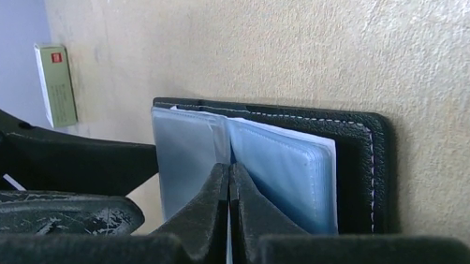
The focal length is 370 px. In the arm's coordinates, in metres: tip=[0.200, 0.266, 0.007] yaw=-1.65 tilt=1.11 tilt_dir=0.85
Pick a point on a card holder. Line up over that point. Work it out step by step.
Card holder: pixel (363, 136)
Spot straight below the gripper: (242, 168)
Offset right in the picture ≈ 0.060 m
Offset up in the picture ≈ 0.032 m
Picture right, in the arm's axes = (cos(yaw), sin(yaw)) = (cos(-1.65), sin(-1.65)) = (-0.079, -0.997)
Picture up, in the arm's axes = (-sin(yaw), cos(yaw)) = (0.997, -0.079)
Move = offset right × picture right + offset up × picture up = 0.060 × (-0.079, -0.997) + 0.032 × (0.997, -0.079) = (0.027, -0.062) m
Goal = tip + move = (0.200, 0.266) + (0.027, -0.062) = (0.227, 0.204) m
Length of the move = √(0.027² + (-0.062)²) = 0.068 m
Lined up to begin with (within 0.02 m)? 0.068 ≥ 0.02, so no
